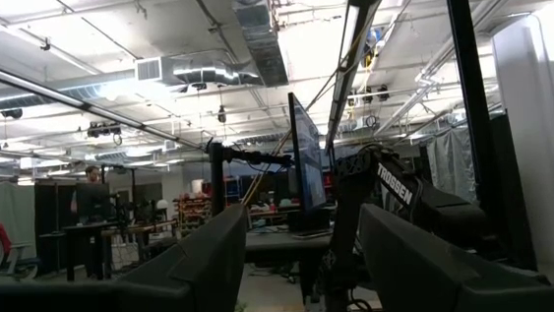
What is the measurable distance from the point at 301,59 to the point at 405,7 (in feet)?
4.08

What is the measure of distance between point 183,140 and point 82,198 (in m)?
1.83

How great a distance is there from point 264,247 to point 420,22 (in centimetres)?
332.0

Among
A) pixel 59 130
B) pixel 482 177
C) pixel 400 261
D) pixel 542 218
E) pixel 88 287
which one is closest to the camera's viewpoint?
pixel 88 287

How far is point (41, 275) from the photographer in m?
3.53

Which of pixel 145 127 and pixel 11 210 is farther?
pixel 145 127

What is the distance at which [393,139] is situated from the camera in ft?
17.90

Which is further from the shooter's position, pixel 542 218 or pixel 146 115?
pixel 146 115

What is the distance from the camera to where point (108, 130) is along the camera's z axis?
5189 millimetres

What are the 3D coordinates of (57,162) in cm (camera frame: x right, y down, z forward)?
(-357.7, 11.4, 511.8)

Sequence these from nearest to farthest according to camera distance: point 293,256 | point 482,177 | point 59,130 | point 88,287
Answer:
point 88,287, point 482,177, point 293,256, point 59,130

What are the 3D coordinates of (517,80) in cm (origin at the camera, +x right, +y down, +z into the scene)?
(267.4, -84.3, 355.0)

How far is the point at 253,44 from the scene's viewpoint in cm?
302.0

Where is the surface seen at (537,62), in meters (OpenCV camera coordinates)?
(2.795, -1.001, 3.421)

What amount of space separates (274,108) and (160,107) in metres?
1.82

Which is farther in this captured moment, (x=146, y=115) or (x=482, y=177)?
(x=146, y=115)

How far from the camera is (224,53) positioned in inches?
148.15

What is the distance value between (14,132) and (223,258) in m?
6.29

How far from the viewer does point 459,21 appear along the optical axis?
729 millimetres

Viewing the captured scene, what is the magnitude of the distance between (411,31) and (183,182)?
13.273ft

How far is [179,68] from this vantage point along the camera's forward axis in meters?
3.45

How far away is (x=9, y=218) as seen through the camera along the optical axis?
11.803ft

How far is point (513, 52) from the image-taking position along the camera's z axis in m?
3.57
